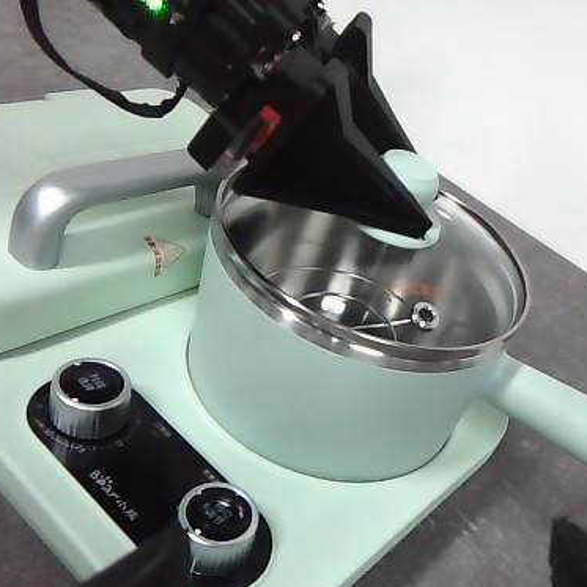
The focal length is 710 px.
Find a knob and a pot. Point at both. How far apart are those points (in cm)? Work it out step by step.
Knob: at (90, 389), depth ≈ 31.3 cm
Pot: at (345, 342), depth ≈ 29.0 cm
Gap in the image plane ≈ 11.5 cm
Depth gap = 31.3 − 29.0 = 2.3 cm
Total distance = √(gap in the image plane² + depth gap²) = √(11.5² + 2.3²) = 11.7 cm
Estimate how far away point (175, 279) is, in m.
0.395
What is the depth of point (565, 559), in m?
0.111
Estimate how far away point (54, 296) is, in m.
0.338
